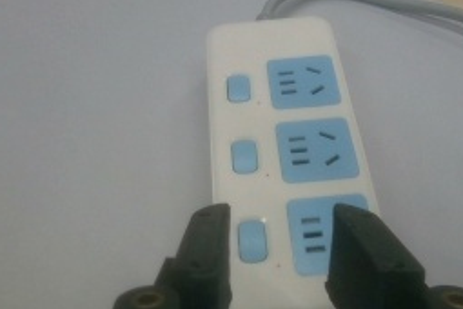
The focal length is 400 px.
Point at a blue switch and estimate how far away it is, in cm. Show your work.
Position in the image: (253, 249)
Endpoints: (252, 220), (252, 262)
Size in pixels = 262 - 220 = 42 px
Actual size ~ 1.8 cm
Depth = focal length * actual size / size in pixels = 400 * 1.8 / 42 = 17.1 cm
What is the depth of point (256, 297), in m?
0.153
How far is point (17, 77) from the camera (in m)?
0.252
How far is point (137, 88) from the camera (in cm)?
24.4
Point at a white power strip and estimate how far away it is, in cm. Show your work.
Position in the image: (291, 168)
Endpoints: (212, 194), (369, 173)
Size in pixels = sqrt((369 - 212)**2 + (194 - 173)**2) = 158 px
Actual size ~ 7.0 cm
Depth = focal length * actual size / size in pixels = 400 * 7.0 / 158 = 17.7 cm
